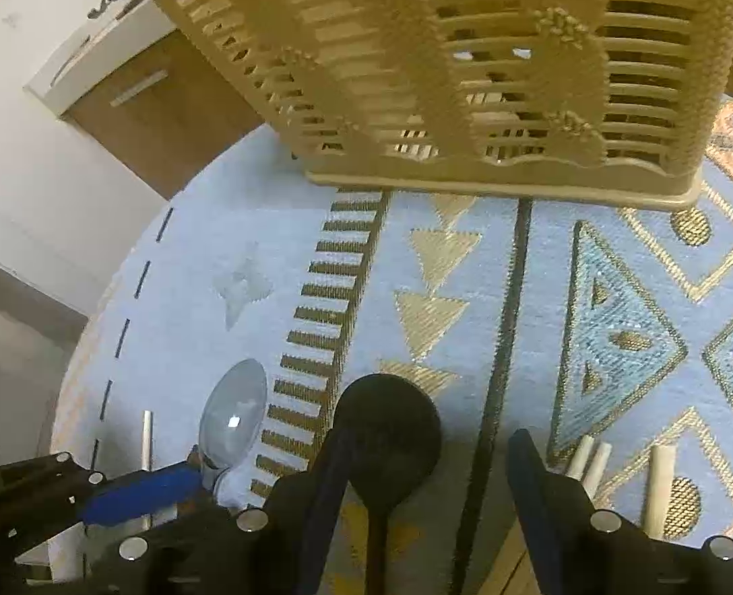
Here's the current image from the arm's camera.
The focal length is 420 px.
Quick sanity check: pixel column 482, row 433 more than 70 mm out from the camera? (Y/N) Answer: Y
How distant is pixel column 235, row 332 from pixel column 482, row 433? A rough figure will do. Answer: 125 mm
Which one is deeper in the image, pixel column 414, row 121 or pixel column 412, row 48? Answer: Pixel column 414, row 121
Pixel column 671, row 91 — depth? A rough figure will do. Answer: 84 mm
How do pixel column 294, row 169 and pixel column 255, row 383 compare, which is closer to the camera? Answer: Pixel column 255, row 383
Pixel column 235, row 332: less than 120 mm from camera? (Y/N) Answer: N
